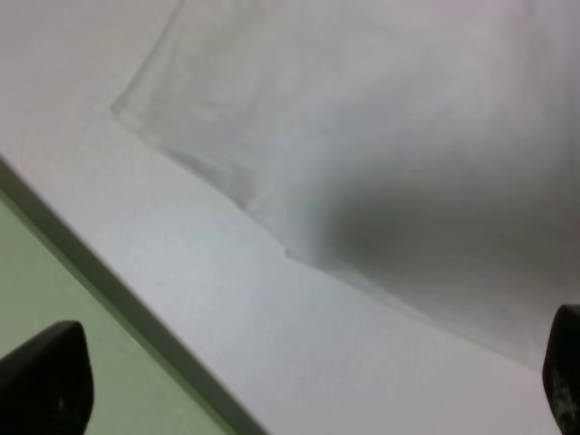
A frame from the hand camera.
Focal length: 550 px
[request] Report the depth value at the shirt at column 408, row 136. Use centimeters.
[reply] 25 cm
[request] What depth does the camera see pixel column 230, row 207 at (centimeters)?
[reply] 27 cm
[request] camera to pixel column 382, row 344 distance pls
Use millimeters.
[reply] 262 mm
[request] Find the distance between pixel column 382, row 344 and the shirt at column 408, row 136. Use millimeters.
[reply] 98 mm
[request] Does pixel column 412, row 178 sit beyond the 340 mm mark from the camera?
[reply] no
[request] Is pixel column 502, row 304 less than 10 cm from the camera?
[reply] no
